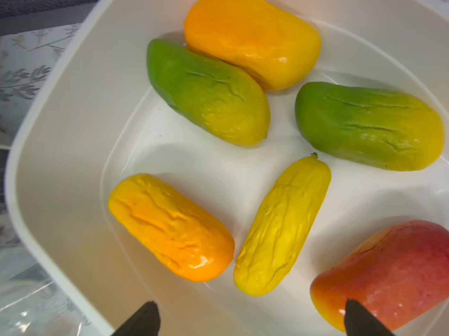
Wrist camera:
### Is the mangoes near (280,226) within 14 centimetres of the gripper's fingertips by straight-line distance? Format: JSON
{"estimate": true}

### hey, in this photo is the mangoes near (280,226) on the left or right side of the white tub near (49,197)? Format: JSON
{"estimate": "right"}

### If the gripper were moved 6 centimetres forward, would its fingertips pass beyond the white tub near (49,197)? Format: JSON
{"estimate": false}

